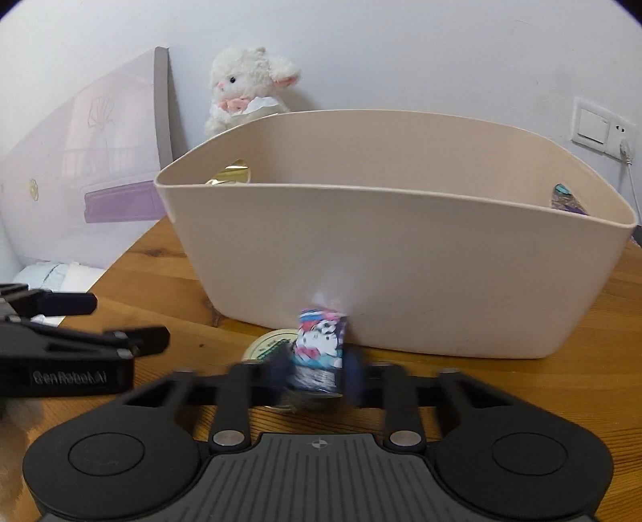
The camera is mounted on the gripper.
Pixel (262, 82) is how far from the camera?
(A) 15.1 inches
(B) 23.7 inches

(A)

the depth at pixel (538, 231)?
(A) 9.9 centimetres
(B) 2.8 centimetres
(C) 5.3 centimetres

(A)

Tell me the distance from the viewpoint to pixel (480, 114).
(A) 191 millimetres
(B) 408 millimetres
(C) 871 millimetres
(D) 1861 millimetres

(B)

